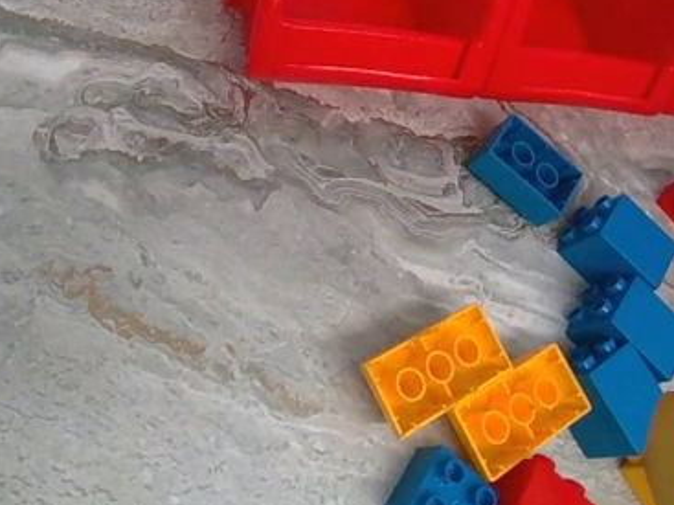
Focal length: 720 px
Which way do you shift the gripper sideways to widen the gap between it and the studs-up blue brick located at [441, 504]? Left
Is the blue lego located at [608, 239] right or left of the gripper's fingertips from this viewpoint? Right
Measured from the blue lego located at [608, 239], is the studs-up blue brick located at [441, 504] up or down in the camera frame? Down
